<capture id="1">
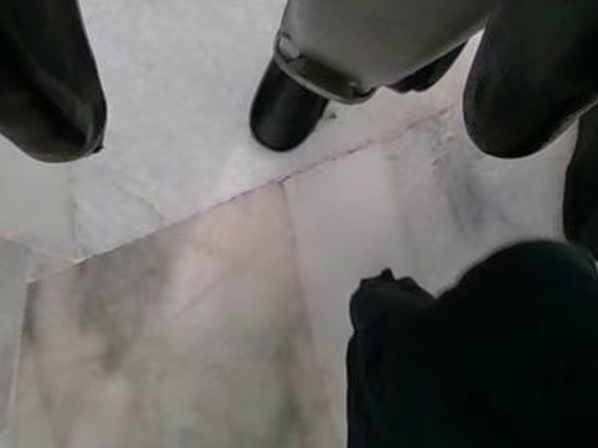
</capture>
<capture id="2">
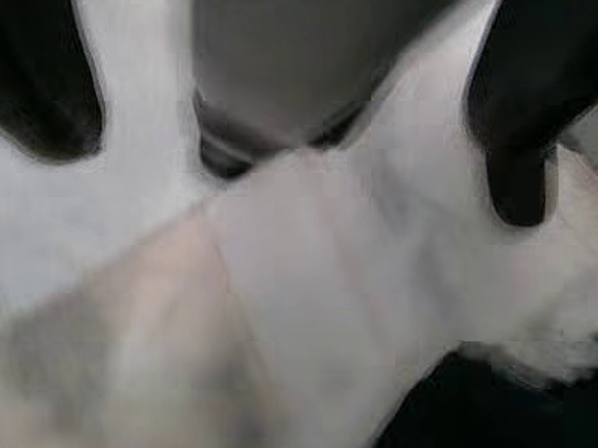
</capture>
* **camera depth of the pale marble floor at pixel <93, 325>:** 567 mm.
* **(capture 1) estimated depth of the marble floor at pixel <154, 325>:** 601 mm.
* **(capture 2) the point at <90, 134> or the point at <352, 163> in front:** The point at <90, 134>.
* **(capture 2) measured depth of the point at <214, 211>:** 573 mm.
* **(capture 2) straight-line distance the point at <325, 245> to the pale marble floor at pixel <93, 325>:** 233 mm.
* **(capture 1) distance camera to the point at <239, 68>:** 595 mm.
